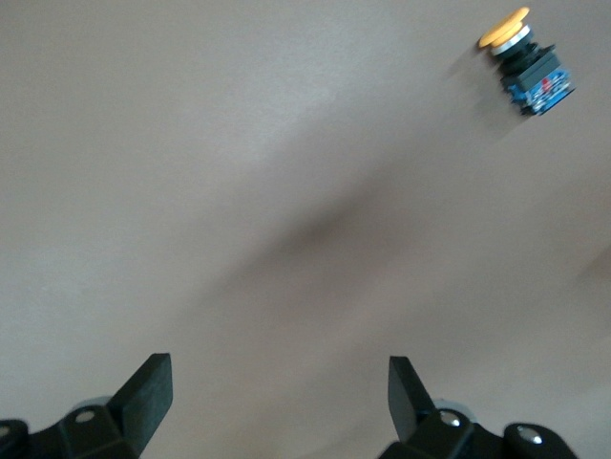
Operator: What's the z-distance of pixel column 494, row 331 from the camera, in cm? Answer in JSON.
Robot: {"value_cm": 38.9}
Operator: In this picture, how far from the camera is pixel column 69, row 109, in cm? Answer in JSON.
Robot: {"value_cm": 33.6}
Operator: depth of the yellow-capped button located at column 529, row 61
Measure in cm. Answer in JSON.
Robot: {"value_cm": 29.5}
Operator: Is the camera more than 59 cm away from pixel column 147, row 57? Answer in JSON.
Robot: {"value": false}
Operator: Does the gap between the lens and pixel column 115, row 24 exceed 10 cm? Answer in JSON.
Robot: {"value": true}
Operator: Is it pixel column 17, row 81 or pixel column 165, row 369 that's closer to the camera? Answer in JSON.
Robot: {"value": "pixel column 165, row 369"}
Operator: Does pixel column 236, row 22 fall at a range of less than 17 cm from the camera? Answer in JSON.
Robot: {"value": false}
